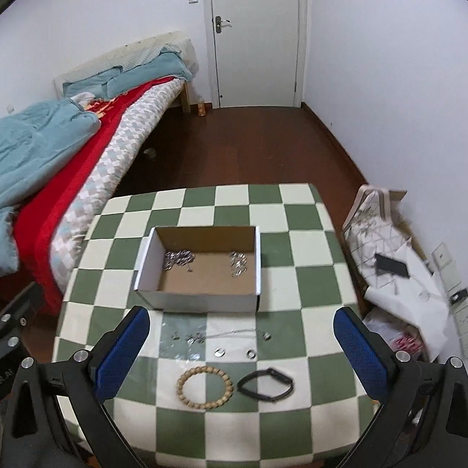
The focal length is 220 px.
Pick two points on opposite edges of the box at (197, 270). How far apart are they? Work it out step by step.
True span ~ 13.5 cm
Edges: (197, 226), (197, 311)
Apparent span = 311 - 226 = 85 px
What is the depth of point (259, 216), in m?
0.45
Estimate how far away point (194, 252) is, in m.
0.40
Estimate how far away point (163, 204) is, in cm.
48.8
